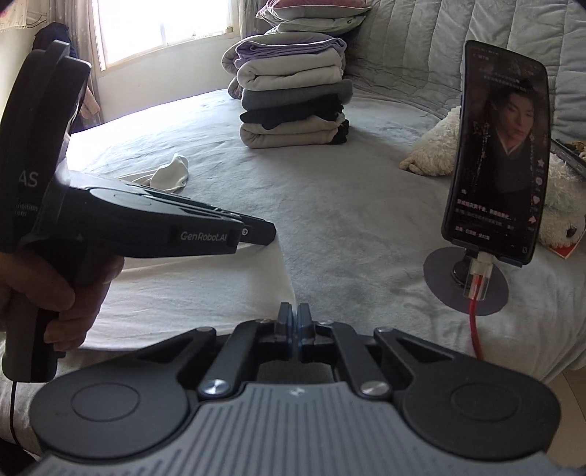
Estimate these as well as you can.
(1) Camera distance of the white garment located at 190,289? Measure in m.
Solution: 0.195 metres.
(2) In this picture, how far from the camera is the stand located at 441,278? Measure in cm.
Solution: 20.9 centimetres.
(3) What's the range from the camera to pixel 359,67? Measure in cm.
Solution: 93.1 centimetres.
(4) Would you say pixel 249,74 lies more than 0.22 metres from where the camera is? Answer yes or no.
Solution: Yes.
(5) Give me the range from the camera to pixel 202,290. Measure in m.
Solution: 0.193 metres.
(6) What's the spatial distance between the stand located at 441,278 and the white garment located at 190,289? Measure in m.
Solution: 0.205 metres.
